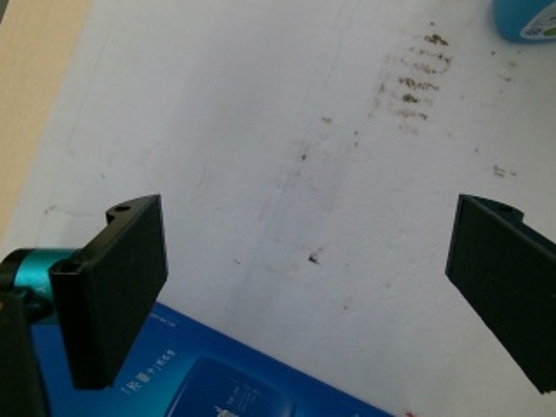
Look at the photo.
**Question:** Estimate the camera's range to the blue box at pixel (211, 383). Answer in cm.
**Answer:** 21.5 centimeters

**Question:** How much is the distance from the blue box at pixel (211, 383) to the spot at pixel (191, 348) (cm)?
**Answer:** 3.9 centimeters

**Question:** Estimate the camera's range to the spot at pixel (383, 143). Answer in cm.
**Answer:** 27.4 centimeters

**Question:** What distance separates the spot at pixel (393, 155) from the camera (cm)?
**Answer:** 27.3 centimeters

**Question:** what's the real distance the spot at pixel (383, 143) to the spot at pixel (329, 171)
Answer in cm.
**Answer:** 4.3 centimeters

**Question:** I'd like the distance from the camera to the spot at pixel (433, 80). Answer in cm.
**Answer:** 26.9 centimeters

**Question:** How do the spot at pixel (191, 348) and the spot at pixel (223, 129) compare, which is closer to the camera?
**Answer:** The spot at pixel (191, 348)

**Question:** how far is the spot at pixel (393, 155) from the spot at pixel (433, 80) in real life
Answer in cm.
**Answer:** 6.0 centimeters

